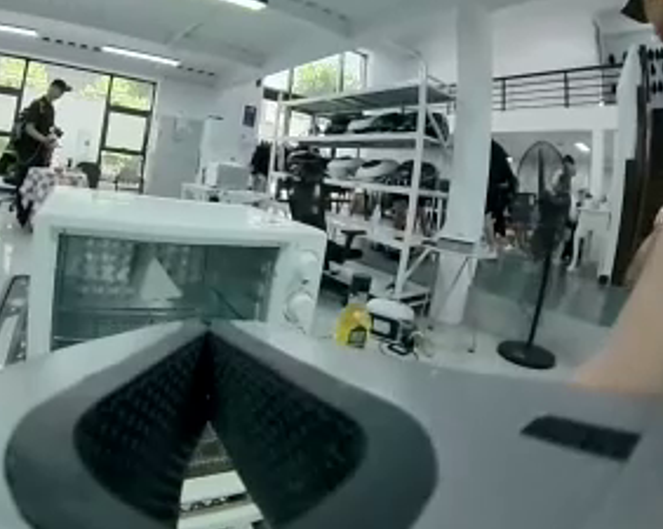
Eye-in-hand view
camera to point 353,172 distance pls 140 inches
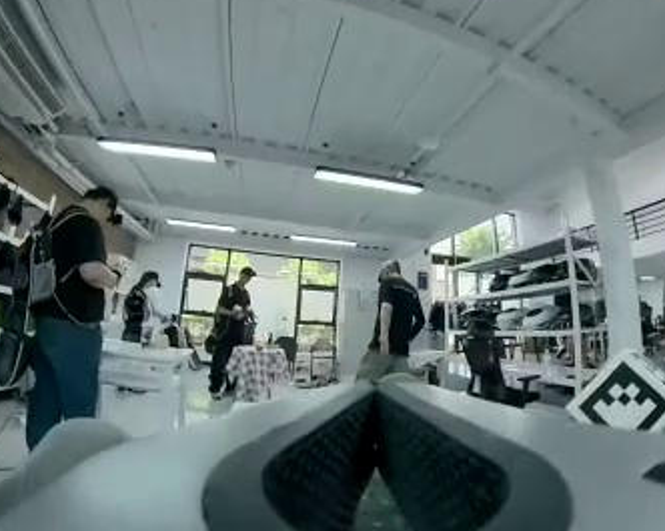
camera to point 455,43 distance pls 59 inches
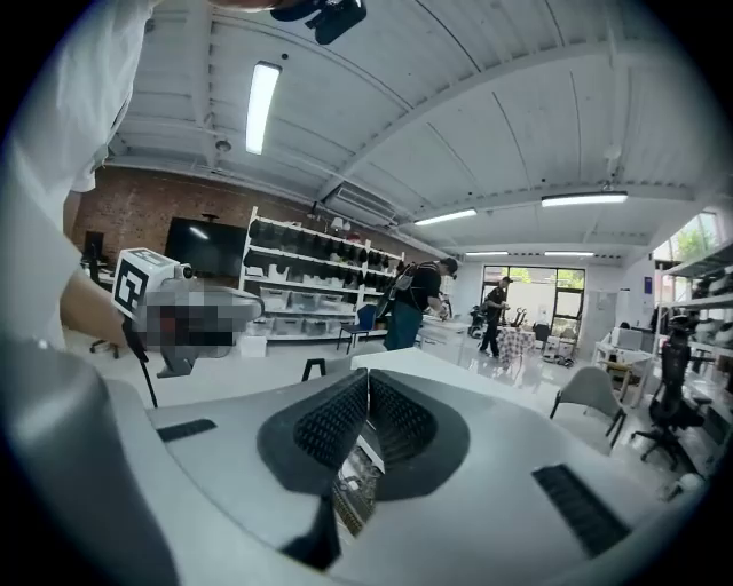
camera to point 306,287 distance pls 114 inches
